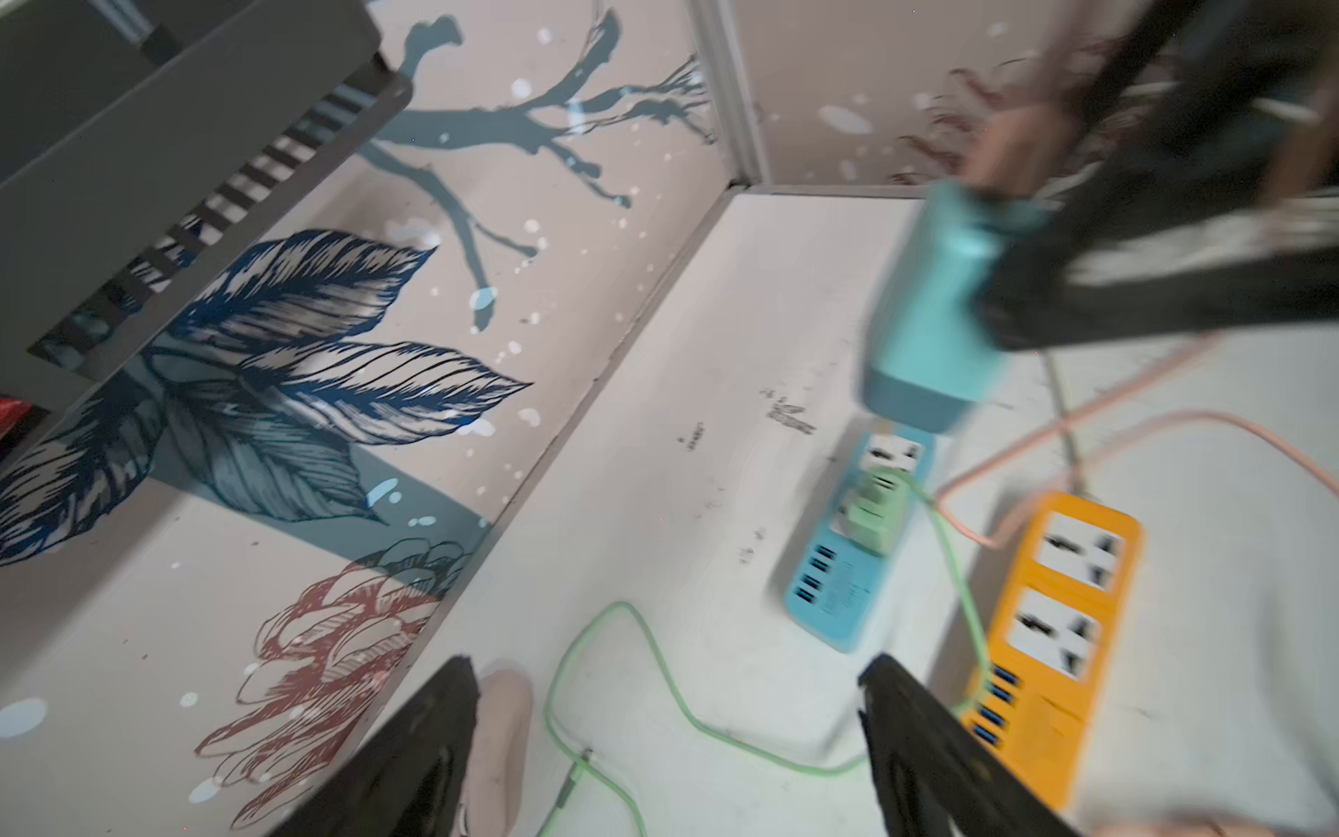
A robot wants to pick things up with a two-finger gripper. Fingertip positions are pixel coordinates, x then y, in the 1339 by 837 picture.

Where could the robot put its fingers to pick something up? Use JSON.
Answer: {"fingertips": [[941, 582], [1121, 671]]}

